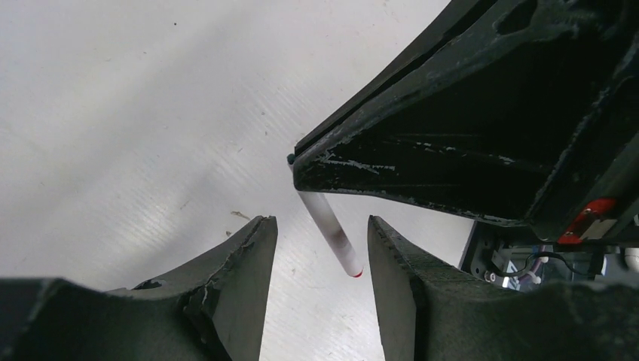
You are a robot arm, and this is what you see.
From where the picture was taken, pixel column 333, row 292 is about 278 mm away.
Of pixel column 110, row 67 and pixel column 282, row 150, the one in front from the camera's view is pixel column 110, row 67.
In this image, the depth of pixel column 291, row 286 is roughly 257 mm.
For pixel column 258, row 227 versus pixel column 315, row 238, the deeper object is pixel column 315, row 238.
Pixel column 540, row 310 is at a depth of 36 mm.
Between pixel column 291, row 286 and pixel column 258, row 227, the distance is 149 mm.
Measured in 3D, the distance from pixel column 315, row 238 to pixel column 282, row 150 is 79 mm.
